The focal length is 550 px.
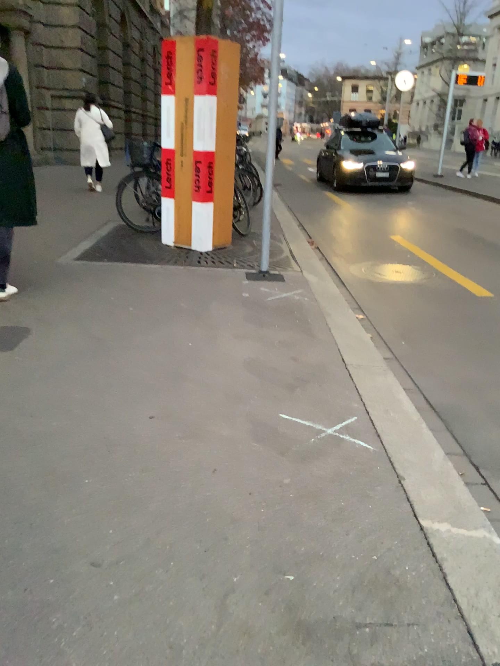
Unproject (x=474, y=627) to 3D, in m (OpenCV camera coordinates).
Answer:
(0.60, 0.80, 1.47)

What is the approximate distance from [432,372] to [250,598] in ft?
6.99

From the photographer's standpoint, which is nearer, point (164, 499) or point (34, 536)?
point (34, 536)

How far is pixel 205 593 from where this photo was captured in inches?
59.2

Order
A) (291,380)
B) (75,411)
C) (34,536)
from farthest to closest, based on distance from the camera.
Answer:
(291,380) → (75,411) → (34,536)

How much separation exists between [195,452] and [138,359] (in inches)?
37.7

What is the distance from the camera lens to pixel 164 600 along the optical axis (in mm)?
1471

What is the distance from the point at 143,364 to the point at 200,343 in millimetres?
443

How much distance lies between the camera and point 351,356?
3221mm

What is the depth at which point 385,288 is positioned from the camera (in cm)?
489

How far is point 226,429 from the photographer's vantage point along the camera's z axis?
2344mm

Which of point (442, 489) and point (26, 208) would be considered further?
point (26, 208)

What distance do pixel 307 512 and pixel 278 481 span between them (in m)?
0.19

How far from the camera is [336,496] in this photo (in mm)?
1939

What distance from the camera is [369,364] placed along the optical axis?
313 cm

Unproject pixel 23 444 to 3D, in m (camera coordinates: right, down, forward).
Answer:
(-0.87, 0.46, 2.13)

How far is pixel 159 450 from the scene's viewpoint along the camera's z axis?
2160 mm

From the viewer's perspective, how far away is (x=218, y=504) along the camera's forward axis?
1863mm

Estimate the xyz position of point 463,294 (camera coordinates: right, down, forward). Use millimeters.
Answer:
(1863, -276, 4797)

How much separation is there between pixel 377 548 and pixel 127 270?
3571 millimetres

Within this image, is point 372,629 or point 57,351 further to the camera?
point 57,351

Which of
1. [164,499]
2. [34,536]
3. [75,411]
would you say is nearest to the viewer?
[34,536]

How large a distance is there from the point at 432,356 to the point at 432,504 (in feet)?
5.59
